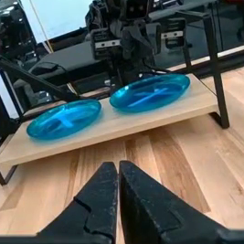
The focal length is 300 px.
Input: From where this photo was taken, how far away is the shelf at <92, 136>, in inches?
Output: 19.7 in.
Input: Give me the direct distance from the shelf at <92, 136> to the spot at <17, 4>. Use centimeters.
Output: 308.0 cm.
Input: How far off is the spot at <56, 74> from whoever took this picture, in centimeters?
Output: 106.6 cm.
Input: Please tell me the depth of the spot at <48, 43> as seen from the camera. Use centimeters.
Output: 314.3 cm.
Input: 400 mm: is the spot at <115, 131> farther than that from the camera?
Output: Yes.
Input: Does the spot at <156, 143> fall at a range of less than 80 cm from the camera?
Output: Yes.
